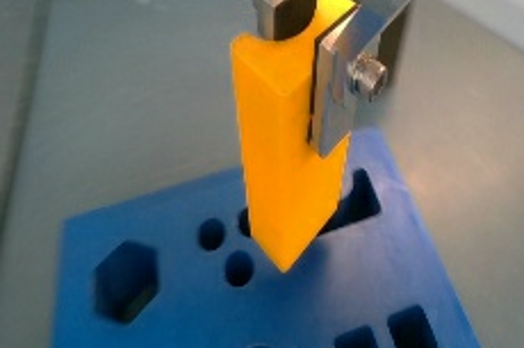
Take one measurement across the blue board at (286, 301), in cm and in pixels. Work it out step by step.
True size ≈ 23.7 cm
Opposite edges: (58, 301), (459, 301)
Size in pixels = 459 - 58 = 401 px
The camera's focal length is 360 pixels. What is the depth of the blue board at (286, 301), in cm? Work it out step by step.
Distance = focal length * true size / size in pixels = 360 * 23.7 / 401 = 21.3 cm
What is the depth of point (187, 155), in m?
0.326
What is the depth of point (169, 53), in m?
0.393
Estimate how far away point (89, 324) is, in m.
0.205
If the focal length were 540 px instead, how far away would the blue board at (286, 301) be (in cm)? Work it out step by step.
Distance = focal length * true size / size in pixels = 540 * 23.7 / 401 = 31.9 cm
